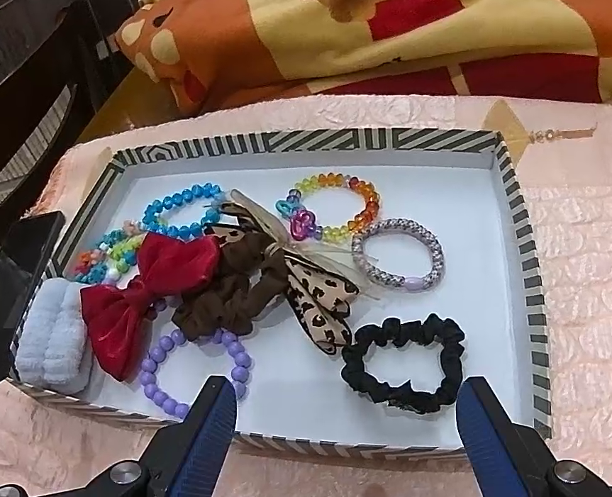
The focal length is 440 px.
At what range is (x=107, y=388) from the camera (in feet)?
0.844

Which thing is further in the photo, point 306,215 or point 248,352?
point 306,215

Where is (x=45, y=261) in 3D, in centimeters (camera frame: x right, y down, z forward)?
(-23.9, 0.9, 34.9)

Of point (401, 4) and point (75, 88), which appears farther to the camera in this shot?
point (75, 88)

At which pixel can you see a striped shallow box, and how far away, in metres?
[531, 254], 0.225 metres

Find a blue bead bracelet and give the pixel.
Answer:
(180, 211)

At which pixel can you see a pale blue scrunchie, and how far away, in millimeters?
[56,339], 249 millimeters

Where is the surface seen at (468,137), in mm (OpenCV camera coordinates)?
(119, -84, 303)

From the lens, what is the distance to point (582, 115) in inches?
12.69

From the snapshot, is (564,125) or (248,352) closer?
(248,352)

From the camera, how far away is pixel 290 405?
231 millimetres

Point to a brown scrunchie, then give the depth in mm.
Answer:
(230, 300), 260 mm

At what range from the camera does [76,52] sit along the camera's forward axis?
62.9 cm

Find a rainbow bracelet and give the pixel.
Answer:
[336,208]

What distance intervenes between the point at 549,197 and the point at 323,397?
0.225 m

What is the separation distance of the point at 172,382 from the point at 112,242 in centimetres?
14.6

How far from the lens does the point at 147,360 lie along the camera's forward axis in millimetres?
256

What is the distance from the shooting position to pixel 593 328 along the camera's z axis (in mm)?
223

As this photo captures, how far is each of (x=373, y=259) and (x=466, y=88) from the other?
0.203m

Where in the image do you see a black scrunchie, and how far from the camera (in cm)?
(403, 364), 23.4 cm

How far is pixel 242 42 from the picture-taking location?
1.155 feet

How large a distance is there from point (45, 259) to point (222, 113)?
8.33 inches

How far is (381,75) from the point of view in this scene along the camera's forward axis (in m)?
0.377
